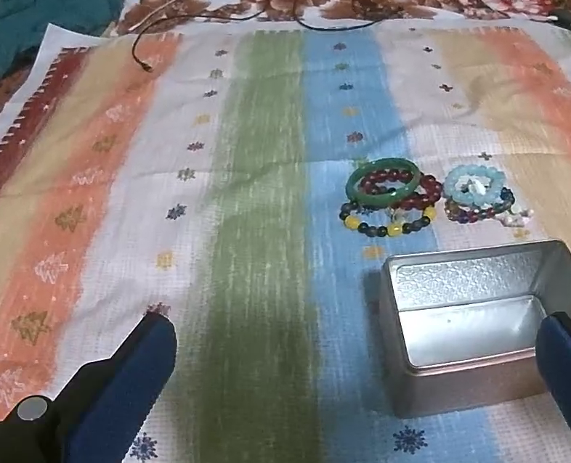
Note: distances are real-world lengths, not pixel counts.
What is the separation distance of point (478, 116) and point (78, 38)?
74.5 cm

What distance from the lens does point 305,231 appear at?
1.337 ft

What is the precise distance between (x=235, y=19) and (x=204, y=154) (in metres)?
0.415

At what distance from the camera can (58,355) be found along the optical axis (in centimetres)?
33.1

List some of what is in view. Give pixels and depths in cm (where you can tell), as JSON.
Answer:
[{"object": "green bangle", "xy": [381, 181]}, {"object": "pale blue beaded bracelet", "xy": [475, 184]}, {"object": "striped cloth", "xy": [261, 224], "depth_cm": 41.6}]

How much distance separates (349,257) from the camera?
0.384 m

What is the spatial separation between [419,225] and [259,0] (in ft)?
2.146

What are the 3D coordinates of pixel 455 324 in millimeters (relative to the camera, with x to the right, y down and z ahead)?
(128, 73, 319)

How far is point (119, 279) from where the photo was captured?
0.384 metres

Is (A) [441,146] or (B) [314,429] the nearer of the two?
(B) [314,429]

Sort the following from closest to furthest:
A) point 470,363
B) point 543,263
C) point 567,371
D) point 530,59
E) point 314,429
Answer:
point 567,371, point 470,363, point 314,429, point 543,263, point 530,59

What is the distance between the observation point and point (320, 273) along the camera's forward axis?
37.2 centimetres

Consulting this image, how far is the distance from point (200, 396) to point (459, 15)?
2.624 ft

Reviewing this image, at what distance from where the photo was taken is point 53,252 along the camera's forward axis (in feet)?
1.364

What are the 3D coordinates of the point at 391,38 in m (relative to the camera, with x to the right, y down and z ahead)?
(0.169, -0.319, 0.676)

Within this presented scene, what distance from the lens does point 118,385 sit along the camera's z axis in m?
0.087

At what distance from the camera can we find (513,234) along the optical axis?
0.378 metres

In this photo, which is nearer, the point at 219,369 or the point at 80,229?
the point at 219,369
